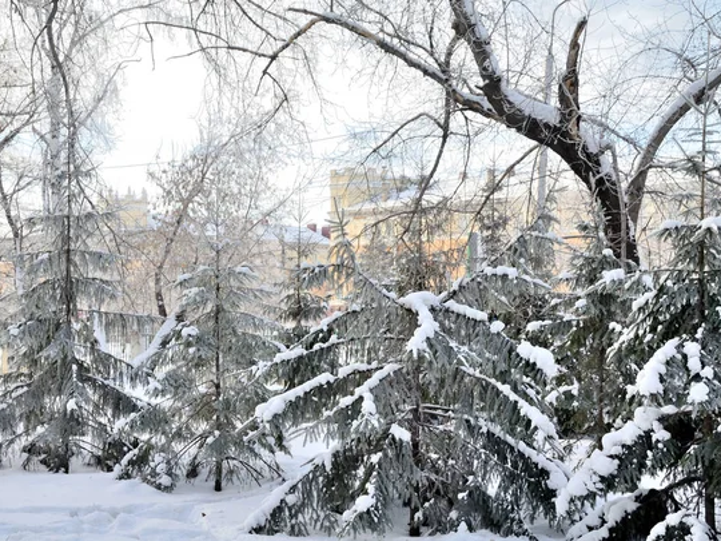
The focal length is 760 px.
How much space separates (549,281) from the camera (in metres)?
10.5

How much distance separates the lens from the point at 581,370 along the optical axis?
353 inches

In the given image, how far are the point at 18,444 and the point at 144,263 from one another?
1017cm

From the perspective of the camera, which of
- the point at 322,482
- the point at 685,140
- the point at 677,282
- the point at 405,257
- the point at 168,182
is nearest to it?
the point at 677,282

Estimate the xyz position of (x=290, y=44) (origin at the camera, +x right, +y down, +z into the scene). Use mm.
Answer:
(-806, -2595, 8752)

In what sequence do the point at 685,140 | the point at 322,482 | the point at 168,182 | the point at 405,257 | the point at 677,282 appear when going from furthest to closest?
1. the point at 168,182
2. the point at 405,257
3. the point at 685,140
4. the point at 322,482
5. the point at 677,282

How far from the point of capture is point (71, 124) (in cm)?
573

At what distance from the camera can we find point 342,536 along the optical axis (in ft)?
16.1

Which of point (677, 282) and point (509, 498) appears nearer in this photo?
point (677, 282)

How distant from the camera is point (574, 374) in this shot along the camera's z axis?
31.1 ft

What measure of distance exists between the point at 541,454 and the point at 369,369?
1.46 m

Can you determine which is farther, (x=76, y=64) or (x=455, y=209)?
(x=455, y=209)

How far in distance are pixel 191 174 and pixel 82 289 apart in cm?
1125

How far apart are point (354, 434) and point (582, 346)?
462cm

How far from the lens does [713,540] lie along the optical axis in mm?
3807

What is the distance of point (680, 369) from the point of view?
13.1 ft

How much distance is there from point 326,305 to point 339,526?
17.3 ft

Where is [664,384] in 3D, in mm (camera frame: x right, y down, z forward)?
(1598, 597, 4019)

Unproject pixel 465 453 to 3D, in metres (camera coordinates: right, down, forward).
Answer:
(0.80, 1.40, 5.82)

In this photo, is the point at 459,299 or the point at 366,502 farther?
the point at 459,299

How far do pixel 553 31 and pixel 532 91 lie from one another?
2.54 feet

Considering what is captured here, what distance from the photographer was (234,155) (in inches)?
447

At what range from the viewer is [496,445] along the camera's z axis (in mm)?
5855
